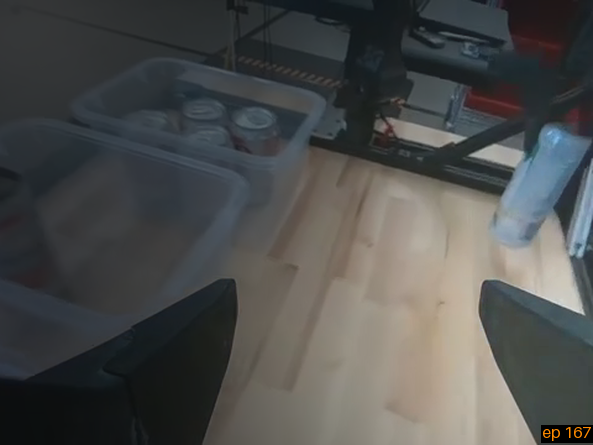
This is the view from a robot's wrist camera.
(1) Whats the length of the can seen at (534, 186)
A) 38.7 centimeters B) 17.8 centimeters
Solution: B)
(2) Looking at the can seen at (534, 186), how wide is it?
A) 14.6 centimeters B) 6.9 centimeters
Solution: B)
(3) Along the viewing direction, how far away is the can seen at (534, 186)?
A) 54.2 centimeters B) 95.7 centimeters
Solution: A)
